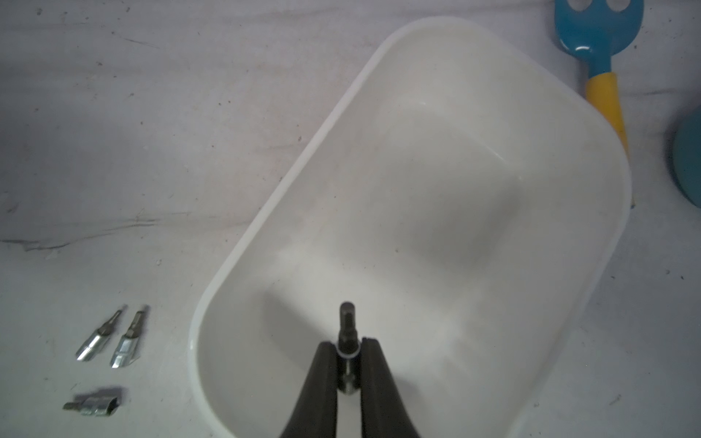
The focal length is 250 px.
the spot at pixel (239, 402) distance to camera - 5.0 in.
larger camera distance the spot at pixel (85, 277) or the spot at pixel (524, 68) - The spot at pixel (85, 277).
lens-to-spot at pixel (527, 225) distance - 7.4 in.
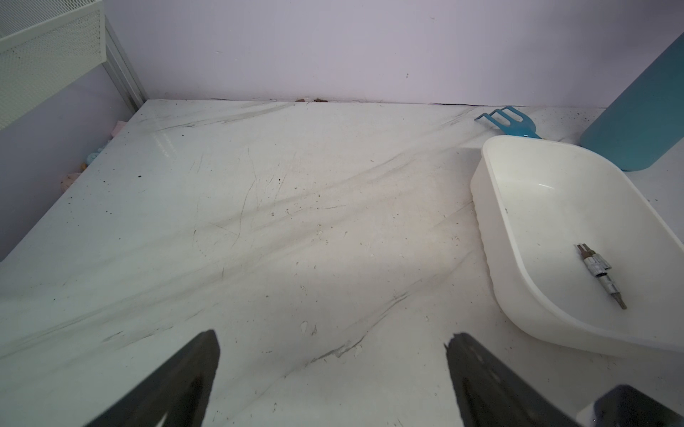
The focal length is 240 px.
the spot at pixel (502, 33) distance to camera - 16.4 in.
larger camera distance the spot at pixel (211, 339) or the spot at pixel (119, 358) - The spot at pixel (119, 358).
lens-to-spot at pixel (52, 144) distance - 14.0 in.
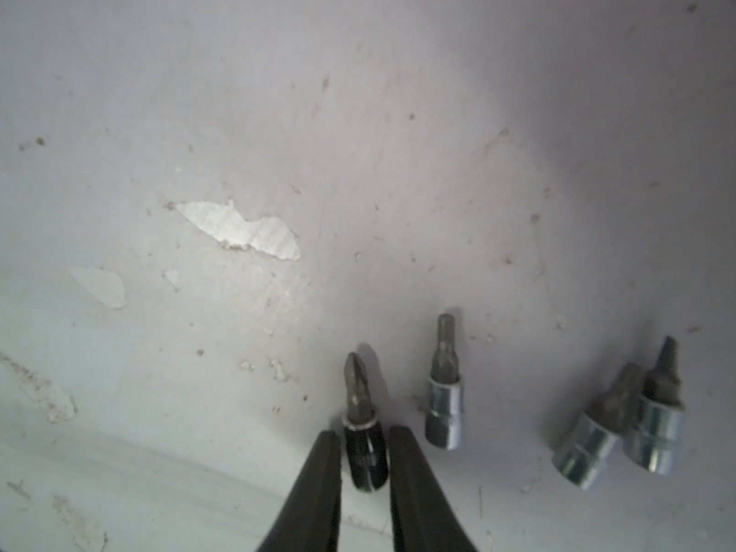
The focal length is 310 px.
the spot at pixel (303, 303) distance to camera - 3.5 in.
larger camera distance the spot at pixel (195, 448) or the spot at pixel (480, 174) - The spot at pixel (195, 448).
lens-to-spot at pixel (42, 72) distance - 3.0 in.
